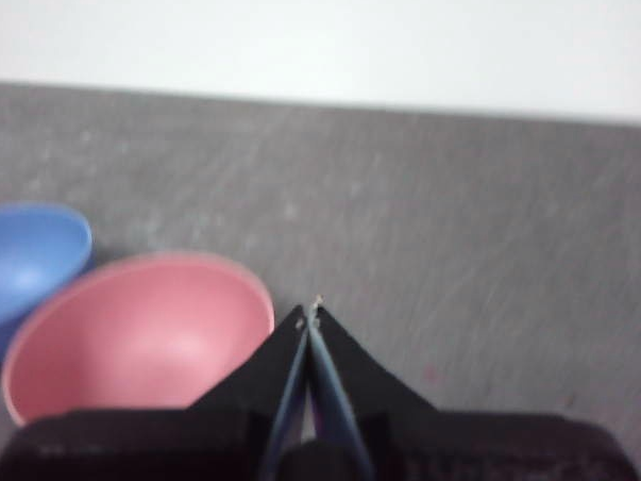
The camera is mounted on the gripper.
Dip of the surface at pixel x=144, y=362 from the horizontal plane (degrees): 34 degrees
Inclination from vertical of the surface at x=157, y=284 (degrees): 23 degrees
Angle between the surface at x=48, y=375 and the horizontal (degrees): 66 degrees
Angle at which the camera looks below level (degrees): 37 degrees
